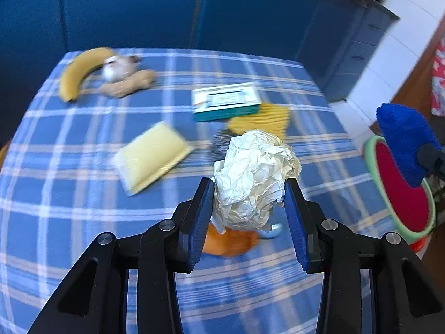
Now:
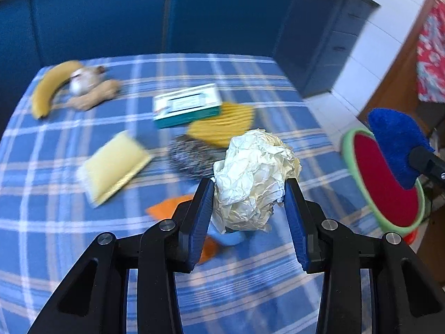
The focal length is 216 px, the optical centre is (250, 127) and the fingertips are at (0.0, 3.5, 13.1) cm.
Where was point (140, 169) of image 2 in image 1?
[180, 160]
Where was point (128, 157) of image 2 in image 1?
[168, 147]
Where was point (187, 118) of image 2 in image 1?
[226, 114]
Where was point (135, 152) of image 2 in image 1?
[175, 142]
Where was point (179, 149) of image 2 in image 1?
[224, 142]
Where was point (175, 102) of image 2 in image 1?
[216, 97]
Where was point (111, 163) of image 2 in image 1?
[150, 152]
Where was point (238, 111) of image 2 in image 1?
[274, 111]
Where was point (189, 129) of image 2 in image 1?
[229, 125]
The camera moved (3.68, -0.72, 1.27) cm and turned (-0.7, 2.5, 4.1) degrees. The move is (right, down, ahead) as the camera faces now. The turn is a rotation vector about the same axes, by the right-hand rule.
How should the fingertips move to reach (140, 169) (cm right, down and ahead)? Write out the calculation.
Match in image 1: (180, 160)
Lens distortion: too large to triangulate
Estimated depth ≈ 21.5 cm
Right of the camera ≈ -12.3 cm
Down from the camera ≈ 4.6 cm
From the fingertips = (right, down, depth) − fingertips = (-12.3, 4.6, 21.5) − (0.0, 3.5, 13.1) = (-12.3, 1.1, 8.4) cm
Between the fingers? no
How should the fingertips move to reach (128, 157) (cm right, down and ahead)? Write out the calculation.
Match in image 1: (168, 147)
Lens distortion: too large to triangulate
Estimated depth ≈ 21.0 cm
Right of the camera ≈ -13.5 cm
Down from the camera ≈ 3.3 cm
From the fingertips = (right, down, depth) − fingertips = (-13.5, 3.3, 21.0) − (0.0, 3.5, 13.1) = (-13.5, -0.2, 7.9) cm
Between the fingers? no
